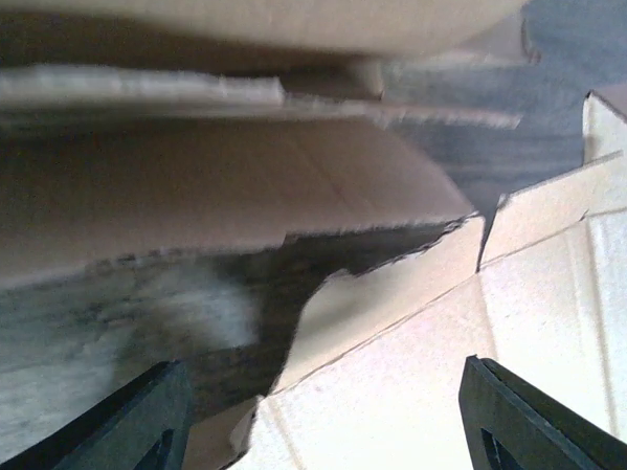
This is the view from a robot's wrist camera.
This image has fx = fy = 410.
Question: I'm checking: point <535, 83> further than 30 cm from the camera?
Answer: no

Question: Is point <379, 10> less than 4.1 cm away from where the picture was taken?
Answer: no

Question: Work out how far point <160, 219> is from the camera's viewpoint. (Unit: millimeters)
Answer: The camera is 80 mm from point <160, 219>.

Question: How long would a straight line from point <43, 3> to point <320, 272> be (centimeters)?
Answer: That's roughly 11.2 cm.

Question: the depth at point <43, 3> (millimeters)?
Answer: That's 67 mm.

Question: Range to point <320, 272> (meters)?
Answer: Close to 0.155 m.

